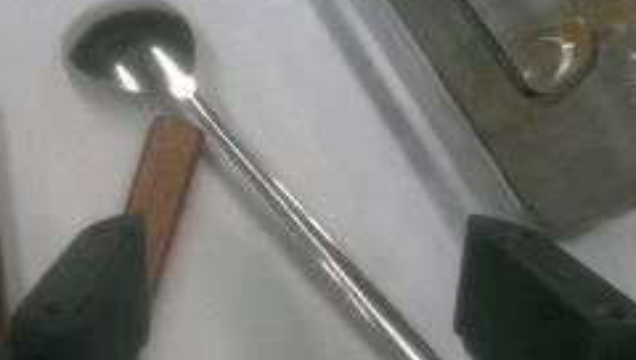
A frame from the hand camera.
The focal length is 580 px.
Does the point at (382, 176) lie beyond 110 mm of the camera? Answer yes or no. Yes.
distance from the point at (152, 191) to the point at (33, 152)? 43 mm.
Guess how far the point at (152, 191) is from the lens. 157 mm.
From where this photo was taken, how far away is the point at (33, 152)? 167 mm.
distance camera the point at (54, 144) 169 mm.
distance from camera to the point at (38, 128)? 170 mm.
